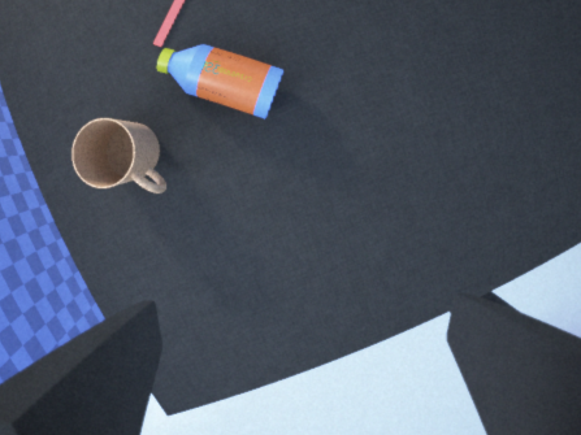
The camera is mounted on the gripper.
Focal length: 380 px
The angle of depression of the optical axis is 79 degrees.
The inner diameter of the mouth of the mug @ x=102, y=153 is 7.2 cm.
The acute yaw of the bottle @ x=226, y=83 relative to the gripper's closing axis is 21 degrees.
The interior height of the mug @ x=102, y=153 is 9.7 cm.
